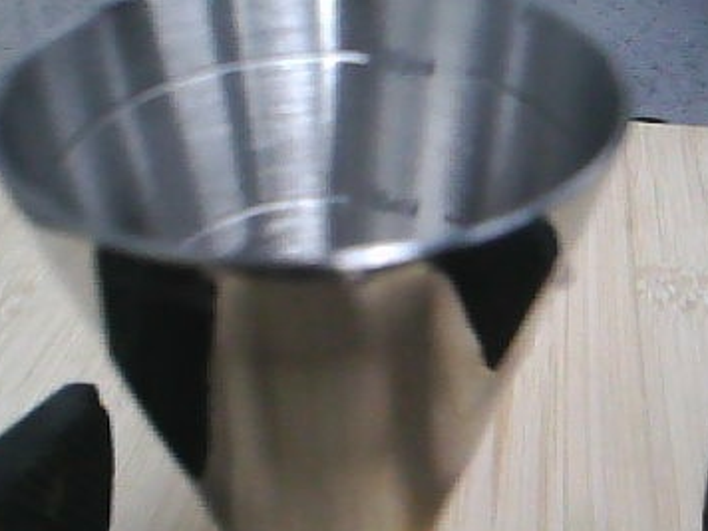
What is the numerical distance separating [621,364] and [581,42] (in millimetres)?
144

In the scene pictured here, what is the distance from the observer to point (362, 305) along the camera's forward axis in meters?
0.06

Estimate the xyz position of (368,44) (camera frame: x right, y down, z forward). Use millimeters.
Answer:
(1, -21, 92)

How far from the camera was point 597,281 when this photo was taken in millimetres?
236

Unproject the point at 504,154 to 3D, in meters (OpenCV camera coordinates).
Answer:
(0.014, -0.010, 0.091)

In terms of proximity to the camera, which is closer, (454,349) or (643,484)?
(454,349)

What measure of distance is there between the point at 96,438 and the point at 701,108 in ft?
0.96

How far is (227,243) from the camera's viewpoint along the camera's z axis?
0.10 metres

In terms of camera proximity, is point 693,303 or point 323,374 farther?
point 693,303

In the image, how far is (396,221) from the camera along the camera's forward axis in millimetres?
100

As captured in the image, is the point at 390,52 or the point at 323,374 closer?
the point at 323,374

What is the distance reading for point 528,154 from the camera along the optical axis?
0.289ft

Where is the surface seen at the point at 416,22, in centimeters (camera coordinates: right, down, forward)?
(0.6, -2.3, 8.9)

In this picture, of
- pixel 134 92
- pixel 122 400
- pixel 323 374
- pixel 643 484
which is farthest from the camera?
pixel 122 400

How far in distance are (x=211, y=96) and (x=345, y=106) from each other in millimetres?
13

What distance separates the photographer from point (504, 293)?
0.06 metres

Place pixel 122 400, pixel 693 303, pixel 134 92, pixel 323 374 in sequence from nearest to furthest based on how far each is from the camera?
1. pixel 323 374
2. pixel 134 92
3. pixel 122 400
4. pixel 693 303

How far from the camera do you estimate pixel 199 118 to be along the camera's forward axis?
0.302ft

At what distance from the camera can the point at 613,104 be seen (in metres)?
0.08

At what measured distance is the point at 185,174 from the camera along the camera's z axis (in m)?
0.09

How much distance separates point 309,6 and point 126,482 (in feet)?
0.42

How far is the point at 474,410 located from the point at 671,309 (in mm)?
169
